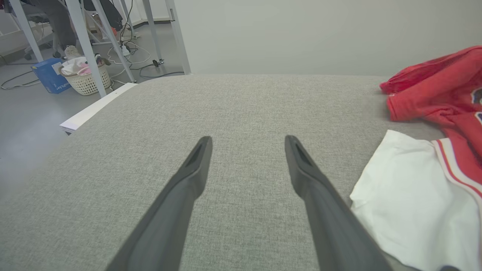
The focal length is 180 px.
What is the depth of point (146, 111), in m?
0.299
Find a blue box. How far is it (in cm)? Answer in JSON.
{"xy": [54, 82], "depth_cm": 116.8}
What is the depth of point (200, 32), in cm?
58.3
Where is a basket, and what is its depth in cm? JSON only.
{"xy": [83, 83], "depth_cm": 108.6}
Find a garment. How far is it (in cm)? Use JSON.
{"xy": [415, 211], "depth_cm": 14.7}
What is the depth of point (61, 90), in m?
1.223
